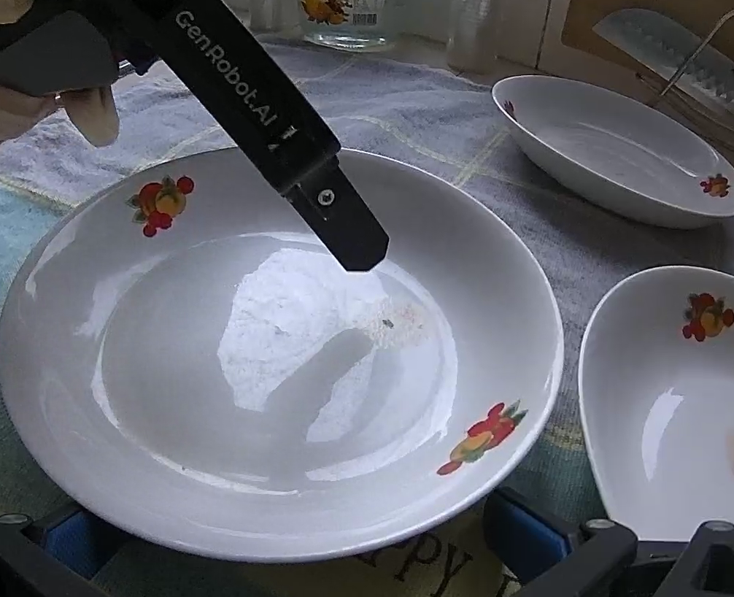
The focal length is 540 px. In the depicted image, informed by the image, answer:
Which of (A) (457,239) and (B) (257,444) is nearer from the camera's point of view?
(B) (257,444)

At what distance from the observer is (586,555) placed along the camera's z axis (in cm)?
7.9

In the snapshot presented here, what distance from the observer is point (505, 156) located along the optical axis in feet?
1.058

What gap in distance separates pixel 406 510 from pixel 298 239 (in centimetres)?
13.2

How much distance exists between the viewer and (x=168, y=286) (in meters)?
0.197

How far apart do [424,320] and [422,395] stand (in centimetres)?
3.4

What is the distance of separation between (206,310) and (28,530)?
11.8cm

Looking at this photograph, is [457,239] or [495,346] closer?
[495,346]

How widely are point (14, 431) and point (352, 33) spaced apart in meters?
0.438

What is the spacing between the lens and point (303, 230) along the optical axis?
22.6 centimetres

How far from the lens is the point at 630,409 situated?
17.2 centimetres

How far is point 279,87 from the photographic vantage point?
0.116 m

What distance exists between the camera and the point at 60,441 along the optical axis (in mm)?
121

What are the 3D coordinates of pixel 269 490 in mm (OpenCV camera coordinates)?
(-26, 52, 141)

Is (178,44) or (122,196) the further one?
(122,196)

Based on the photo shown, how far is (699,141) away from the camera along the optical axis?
0.337m

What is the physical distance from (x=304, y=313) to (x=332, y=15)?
14.39 inches

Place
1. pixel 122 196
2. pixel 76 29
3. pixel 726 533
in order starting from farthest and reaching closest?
pixel 122 196
pixel 76 29
pixel 726 533

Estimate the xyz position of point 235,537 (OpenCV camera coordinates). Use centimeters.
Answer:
(-2.7, 4.9, 10.2)

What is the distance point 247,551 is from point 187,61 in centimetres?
10.4

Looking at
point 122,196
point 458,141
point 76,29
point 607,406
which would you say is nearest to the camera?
point 76,29

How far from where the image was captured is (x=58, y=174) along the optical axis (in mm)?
266

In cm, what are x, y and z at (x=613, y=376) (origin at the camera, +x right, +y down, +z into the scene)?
(8.3, 2.4, 16.9)
